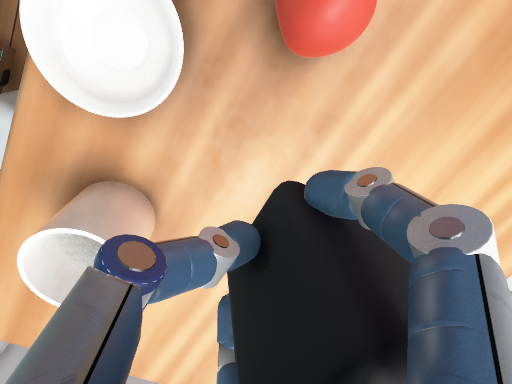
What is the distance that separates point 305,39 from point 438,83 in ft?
0.494

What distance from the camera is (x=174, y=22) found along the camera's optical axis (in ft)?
0.680

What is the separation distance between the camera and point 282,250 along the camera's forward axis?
11.0cm

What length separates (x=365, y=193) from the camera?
0.096 metres

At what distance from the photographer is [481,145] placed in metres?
0.299

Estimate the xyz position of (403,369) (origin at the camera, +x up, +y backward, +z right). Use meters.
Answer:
(-0.040, -0.067, 0.033)

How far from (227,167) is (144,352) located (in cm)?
30.2

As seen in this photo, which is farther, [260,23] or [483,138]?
[483,138]

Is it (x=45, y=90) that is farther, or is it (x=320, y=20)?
(x=45, y=90)

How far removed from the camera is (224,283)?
363 millimetres

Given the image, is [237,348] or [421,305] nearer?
[421,305]

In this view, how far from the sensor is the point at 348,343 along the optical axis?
70 millimetres

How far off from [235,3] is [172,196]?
18.4cm

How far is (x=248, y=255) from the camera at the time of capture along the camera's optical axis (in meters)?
0.119

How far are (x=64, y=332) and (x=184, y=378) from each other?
1.535 ft

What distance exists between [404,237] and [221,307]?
0.318ft

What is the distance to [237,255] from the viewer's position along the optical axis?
0.106 metres

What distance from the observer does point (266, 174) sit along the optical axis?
0.301 metres

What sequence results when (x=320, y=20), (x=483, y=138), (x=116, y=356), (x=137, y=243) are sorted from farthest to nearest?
(x=483, y=138)
(x=320, y=20)
(x=137, y=243)
(x=116, y=356)

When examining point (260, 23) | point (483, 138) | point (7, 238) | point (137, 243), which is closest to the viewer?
point (137, 243)

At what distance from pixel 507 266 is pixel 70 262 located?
502mm

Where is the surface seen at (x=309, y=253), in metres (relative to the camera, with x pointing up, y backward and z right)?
(-0.020, -0.097, 0.017)

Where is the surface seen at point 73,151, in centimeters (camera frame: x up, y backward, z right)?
(3.8, -28.0, -17.2)
